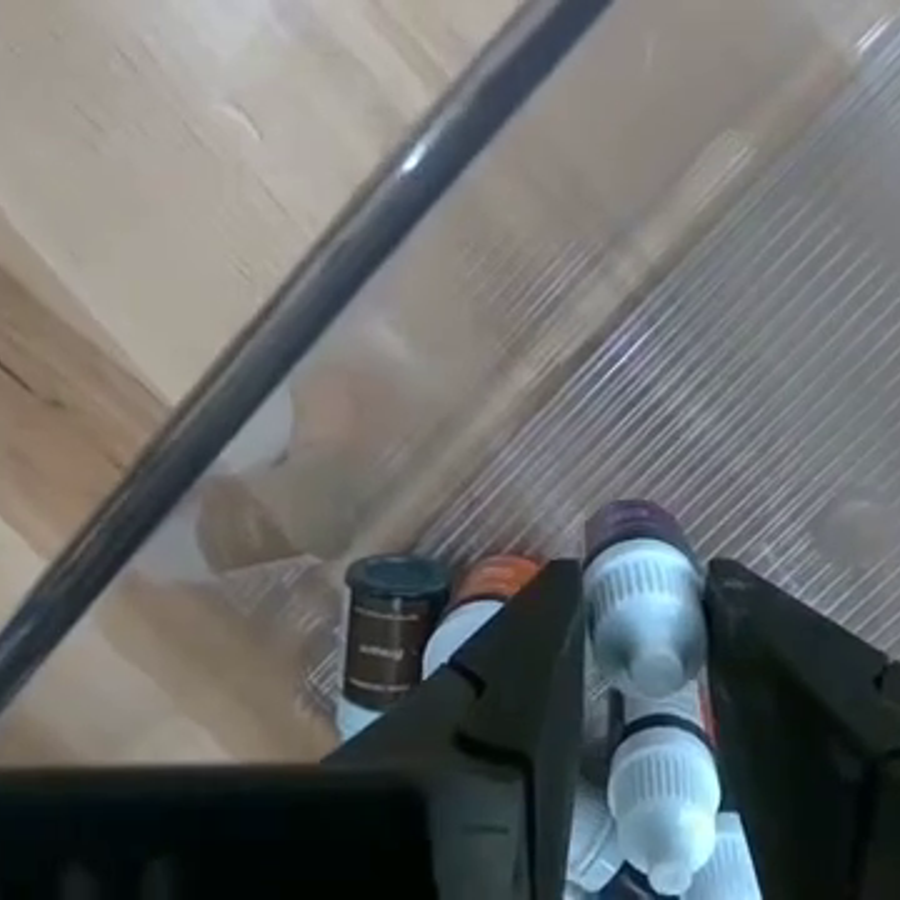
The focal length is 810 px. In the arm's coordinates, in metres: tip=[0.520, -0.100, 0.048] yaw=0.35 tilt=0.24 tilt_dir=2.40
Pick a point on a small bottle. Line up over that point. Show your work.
Small bottle: at (641, 576)
Going straight down, the gripper lands at: (651, 590)
Offset right in the picture ≈ -0.002 m
Offset up in the picture ≈ 0.004 m
Picture right, in the arm's axes = (cos(yaw), sin(yaw)) = (cos(0.35), sin(0.35)) = (0.939, 0.343)
Picture up, in the arm's axes = (-sin(yaw), cos(yaw)) = (-0.343, 0.939)
Move = offset right · picture right + offset up · picture up = -0.002 · (0.939, 0.343) + 0.004 · (-0.343, 0.939) = (-0.003, 0.003) m
Goal = tip + move = (0.520, -0.100) + (-0.003, 0.003) = (0.517, -0.097) m
Distance to move = √((-0.003)² + 0.003²) = 0.004 m
Lined up before moving (within 0.02 m)? 0.004 < 0.02, so yes
